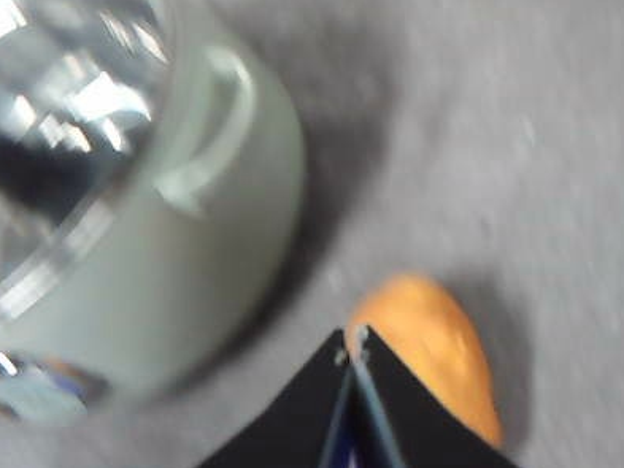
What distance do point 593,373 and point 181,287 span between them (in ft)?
0.620

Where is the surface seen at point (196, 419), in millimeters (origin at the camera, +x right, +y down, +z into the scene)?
(-64, 103, 406)

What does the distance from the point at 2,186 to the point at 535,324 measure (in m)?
0.338

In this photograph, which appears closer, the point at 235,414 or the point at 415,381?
the point at 415,381

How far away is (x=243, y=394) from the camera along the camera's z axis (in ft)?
1.300

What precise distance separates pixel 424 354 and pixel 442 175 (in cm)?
12.5

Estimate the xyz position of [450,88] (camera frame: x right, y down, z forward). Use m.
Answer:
(0.079, -0.084, 0.405)

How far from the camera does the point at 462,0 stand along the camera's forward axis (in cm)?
42.6

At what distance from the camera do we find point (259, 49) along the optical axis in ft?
1.642

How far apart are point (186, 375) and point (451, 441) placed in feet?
1.028

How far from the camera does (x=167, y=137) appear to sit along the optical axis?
311 mm

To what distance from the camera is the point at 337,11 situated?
1.564 ft

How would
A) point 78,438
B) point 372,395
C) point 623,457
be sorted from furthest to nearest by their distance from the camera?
point 78,438 > point 623,457 > point 372,395

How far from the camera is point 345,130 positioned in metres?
0.433

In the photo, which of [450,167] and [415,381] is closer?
[415,381]

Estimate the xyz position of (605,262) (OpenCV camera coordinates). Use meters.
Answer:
(0.135, 0.013, 0.323)

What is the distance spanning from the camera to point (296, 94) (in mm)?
466

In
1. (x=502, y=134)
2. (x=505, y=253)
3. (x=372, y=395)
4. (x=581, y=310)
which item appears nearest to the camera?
(x=372, y=395)

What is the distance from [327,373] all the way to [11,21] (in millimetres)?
392

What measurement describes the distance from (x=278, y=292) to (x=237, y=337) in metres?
0.035

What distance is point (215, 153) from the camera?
1.054 ft

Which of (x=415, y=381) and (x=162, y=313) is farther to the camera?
(x=162, y=313)

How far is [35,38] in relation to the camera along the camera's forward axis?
0.435 meters
